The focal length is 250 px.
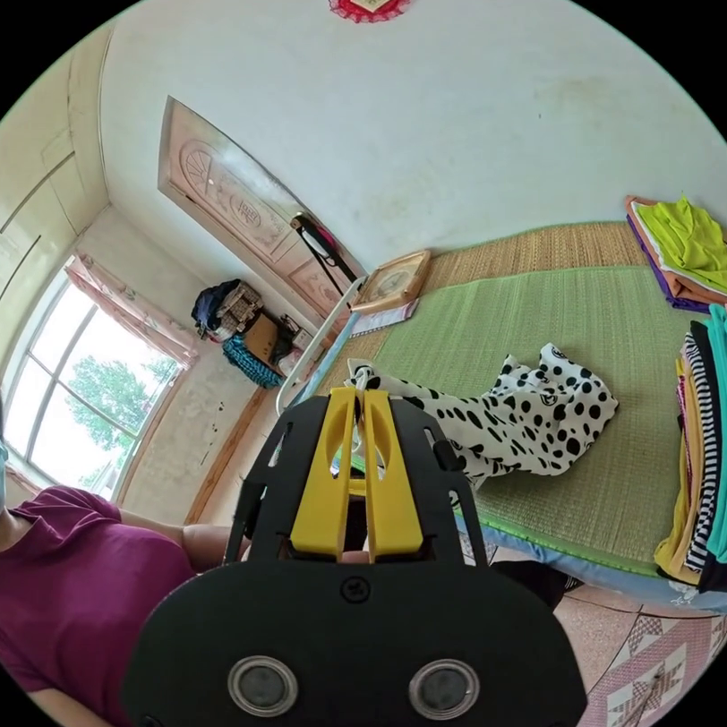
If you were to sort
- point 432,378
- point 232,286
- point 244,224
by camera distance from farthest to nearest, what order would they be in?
1. point 232,286
2. point 244,224
3. point 432,378

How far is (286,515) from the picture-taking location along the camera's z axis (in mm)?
59

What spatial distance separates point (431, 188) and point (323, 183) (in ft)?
1.628

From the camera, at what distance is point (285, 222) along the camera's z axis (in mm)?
1382

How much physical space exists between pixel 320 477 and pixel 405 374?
2.255 ft

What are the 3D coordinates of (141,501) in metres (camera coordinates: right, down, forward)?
(-2.564, 1.491, 1.874)

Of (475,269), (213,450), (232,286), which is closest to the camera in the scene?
(475,269)

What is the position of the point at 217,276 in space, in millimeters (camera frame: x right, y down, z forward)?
(-1494, -941, 2270)

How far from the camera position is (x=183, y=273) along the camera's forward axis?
236.5cm

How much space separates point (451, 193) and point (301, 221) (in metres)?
0.787

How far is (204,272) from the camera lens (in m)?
2.326

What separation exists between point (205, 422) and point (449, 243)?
2913 mm

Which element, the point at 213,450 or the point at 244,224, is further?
the point at 213,450

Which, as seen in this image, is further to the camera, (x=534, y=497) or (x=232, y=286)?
(x=232, y=286)

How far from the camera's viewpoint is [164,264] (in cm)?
221.5

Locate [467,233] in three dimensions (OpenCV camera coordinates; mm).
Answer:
(421, -538, 909)

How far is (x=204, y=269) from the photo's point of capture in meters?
2.256

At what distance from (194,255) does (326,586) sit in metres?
2.892

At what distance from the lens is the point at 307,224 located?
1.236 metres

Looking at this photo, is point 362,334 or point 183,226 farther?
point 183,226

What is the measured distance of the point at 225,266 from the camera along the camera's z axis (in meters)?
2.024

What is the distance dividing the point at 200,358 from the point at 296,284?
1481 mm

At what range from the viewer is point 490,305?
68.2cm
